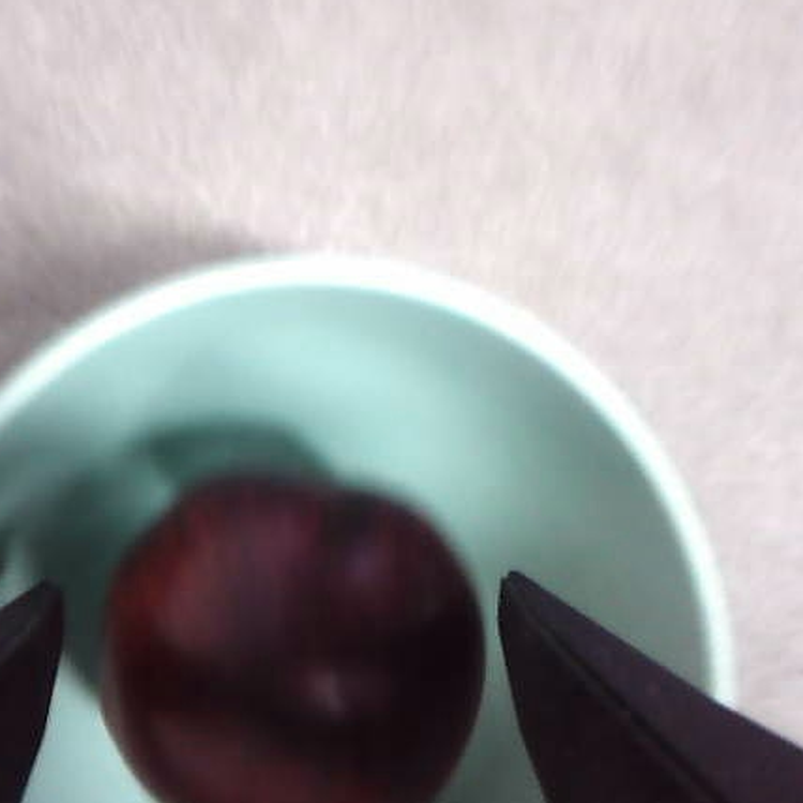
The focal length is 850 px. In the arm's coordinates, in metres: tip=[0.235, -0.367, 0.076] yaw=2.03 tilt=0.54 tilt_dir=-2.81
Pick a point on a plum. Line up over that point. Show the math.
Plum: pixel (299, 650)
Spot straight below the gripper: (291, 601)
Error right in the picture ≈ 0.000 m
Error up in the picture ≈ -0.006 m
Picture right, in the arm's axes = (cos(yaw), sin(yaw)) = (cos(2.03), sin(2.03)) = (-0.443, 0.896)
Picture up, in the arm's axes = (-sin(yaw), cos(yaw)) = (-0.896, -0.443)
Move = error right * picture right + error up * picture up = 0.000 * (-0.443, 0.896) + (-0.006) * (-0.896, -0.443) = (0.005, 0.003) m
Goal = tip + move = (0.235, -0.367) + (0.005, 0.003) = (0.240, -0.364) m
Length of the move = sqrt(0.005^2 + 0.003^2) = 0.006 m
Already lined up (within 0.02 m)? 0.006 < 0.02, so yes
